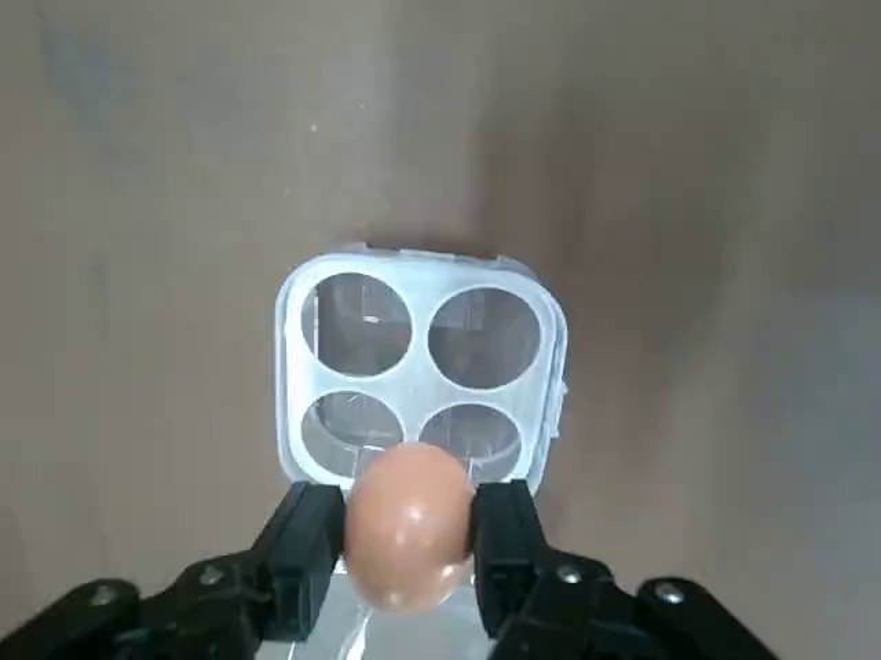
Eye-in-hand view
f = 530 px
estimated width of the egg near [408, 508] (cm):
3
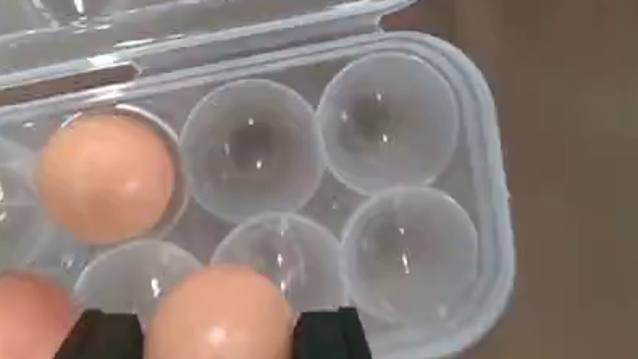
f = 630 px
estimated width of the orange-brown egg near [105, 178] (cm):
4
